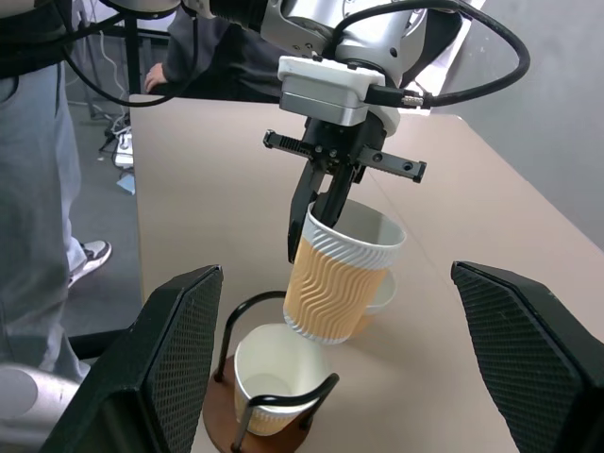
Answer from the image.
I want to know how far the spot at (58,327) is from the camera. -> around 78.3 cm
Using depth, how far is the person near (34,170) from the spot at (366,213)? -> around 54.3 cm
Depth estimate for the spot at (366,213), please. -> around 27.7 cm
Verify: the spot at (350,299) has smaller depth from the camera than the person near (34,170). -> yes
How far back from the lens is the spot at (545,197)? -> around 81.1 cm
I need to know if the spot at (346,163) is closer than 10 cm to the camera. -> no
